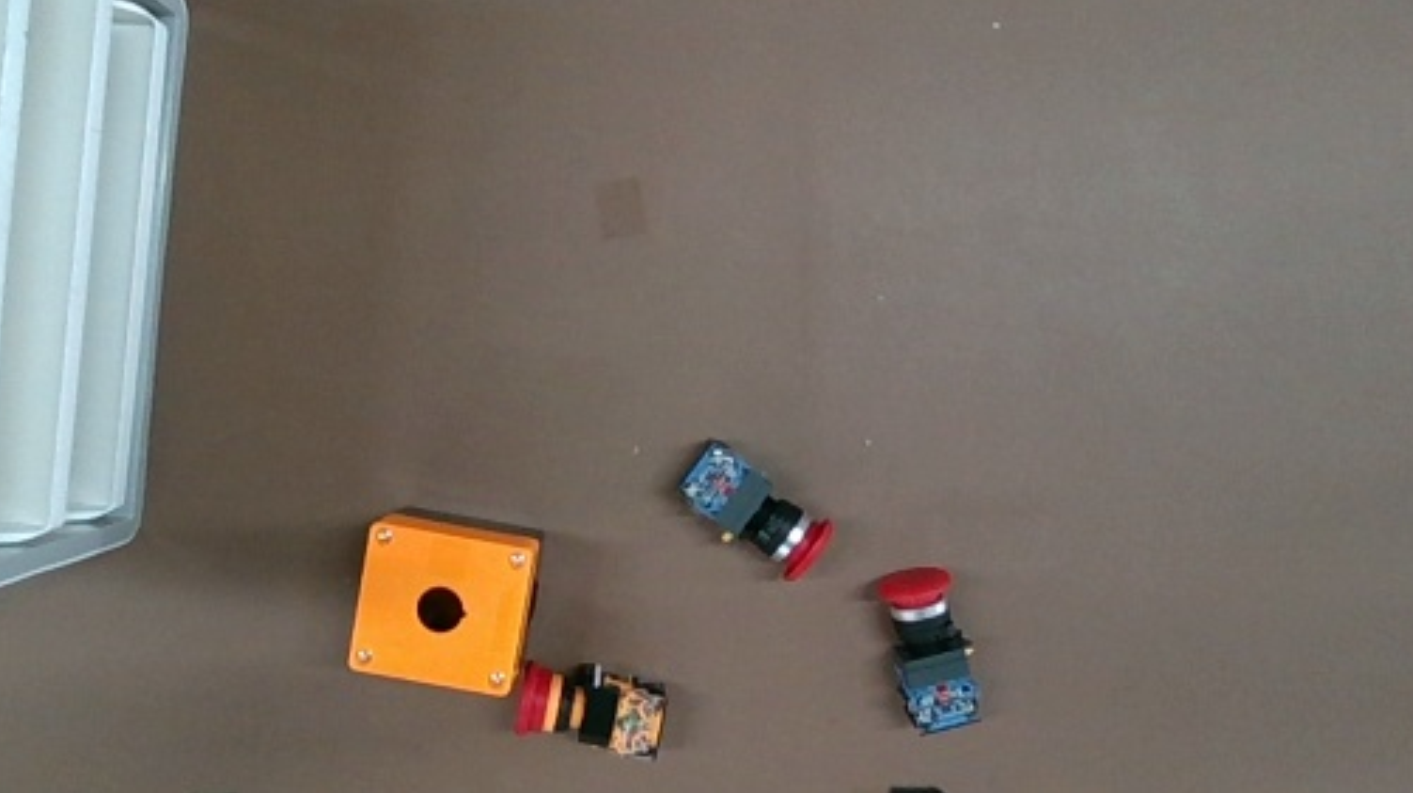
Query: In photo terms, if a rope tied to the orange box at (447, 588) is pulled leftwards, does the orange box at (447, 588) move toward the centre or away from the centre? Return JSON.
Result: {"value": "away from the centre"}
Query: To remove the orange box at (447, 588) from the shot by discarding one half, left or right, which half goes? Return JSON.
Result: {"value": "left"}
